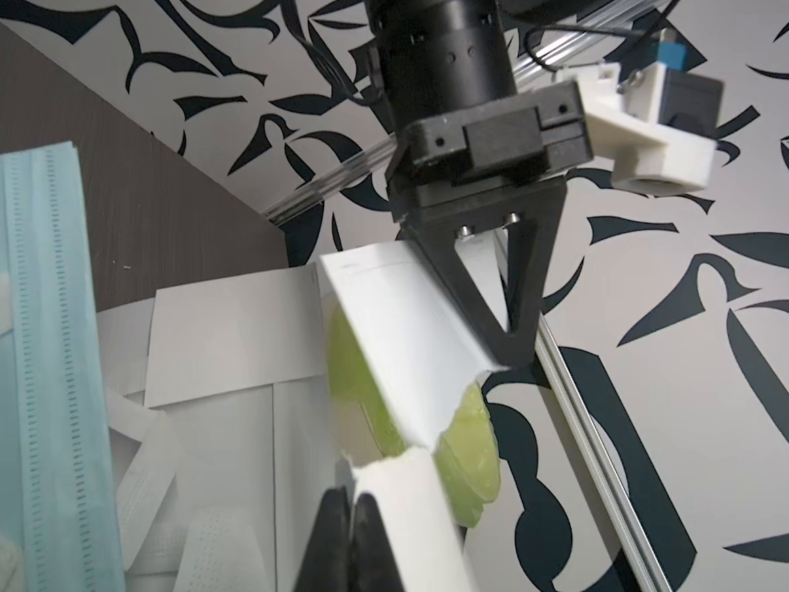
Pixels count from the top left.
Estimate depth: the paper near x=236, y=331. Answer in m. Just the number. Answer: 0.335
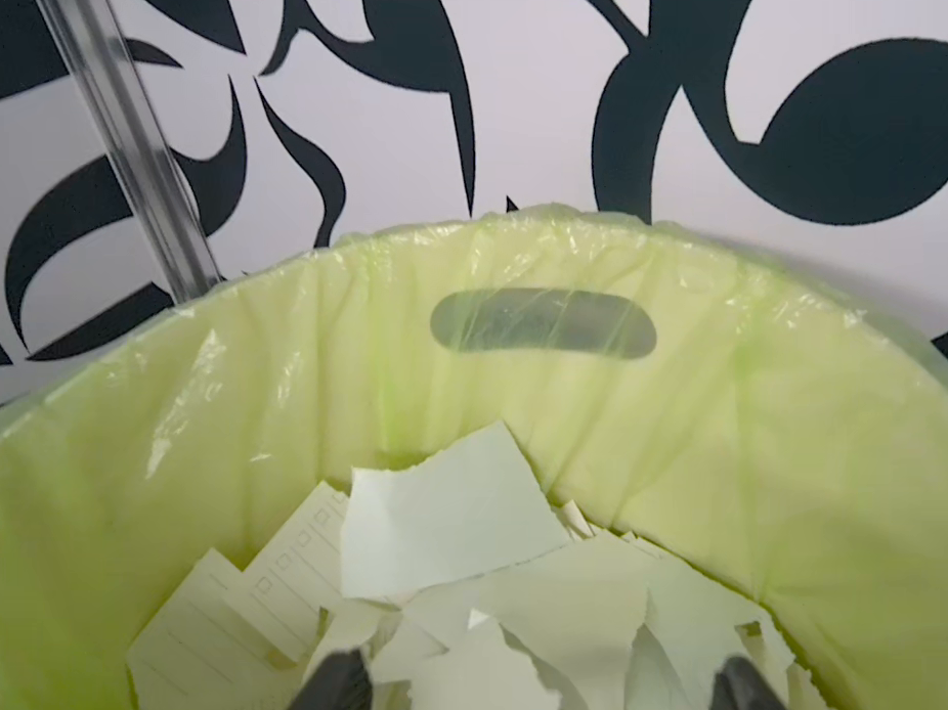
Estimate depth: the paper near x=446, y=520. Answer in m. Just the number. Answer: 0.267
